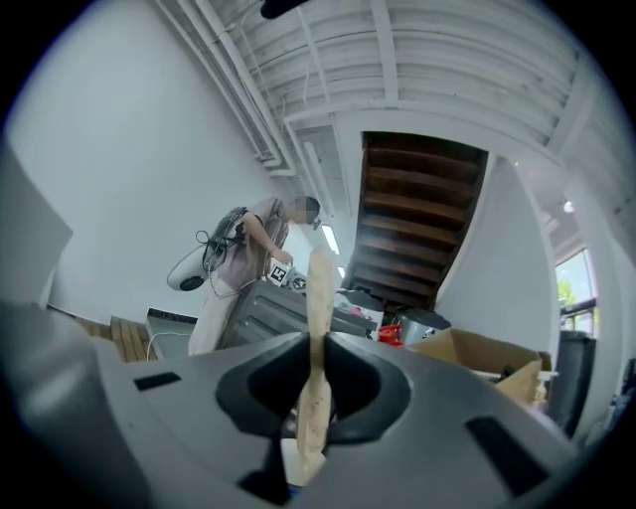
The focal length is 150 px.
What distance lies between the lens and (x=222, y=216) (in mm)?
1534

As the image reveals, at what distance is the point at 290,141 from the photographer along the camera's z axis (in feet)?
5.010

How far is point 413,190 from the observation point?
53.71 inches

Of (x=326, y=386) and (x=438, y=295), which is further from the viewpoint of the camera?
(x=438, y=295)

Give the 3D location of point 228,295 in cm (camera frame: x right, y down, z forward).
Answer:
(-49.1, 21.3, 72.0)

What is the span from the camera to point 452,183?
1143mm

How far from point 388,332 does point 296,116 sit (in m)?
1.804

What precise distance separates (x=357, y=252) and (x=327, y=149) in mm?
1394

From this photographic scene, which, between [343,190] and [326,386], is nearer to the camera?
[326,386]

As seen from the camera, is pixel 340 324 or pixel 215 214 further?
pixel 215 214

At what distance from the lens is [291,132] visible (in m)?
1.309

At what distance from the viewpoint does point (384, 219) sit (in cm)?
168.3

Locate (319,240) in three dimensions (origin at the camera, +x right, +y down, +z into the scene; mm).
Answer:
(-2, -370, 3437)

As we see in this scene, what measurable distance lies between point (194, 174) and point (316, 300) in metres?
1.810

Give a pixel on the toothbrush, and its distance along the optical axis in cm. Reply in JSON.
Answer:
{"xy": [321, 289], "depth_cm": 10.6}

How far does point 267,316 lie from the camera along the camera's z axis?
0.548m

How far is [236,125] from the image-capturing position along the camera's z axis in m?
1.281

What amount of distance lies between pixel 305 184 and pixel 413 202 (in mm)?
1461
